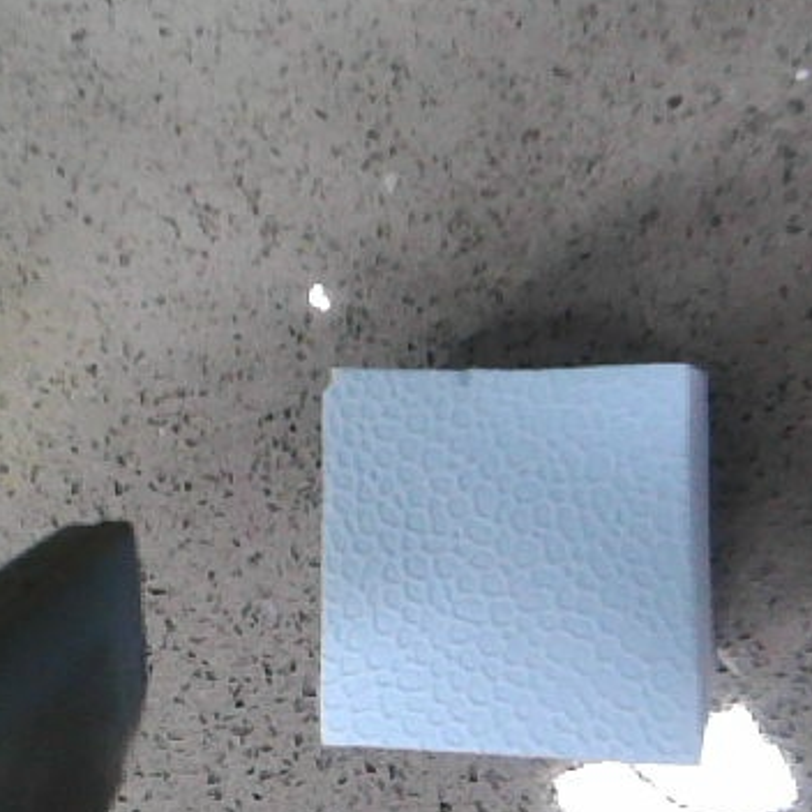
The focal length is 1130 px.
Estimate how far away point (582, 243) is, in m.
0.236
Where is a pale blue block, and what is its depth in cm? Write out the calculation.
Pixel: (517, 600)
Edges: (515, 372), (515, 753)
Span in pixels = 753 − 372 = 381 px
True span ≈ 5.8 cm
Depth = focal length × true span / span in pixels = 1130 × 5.8 / 381 = 17.2 cm
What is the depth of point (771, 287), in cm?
22.8
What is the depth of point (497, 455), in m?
0.176
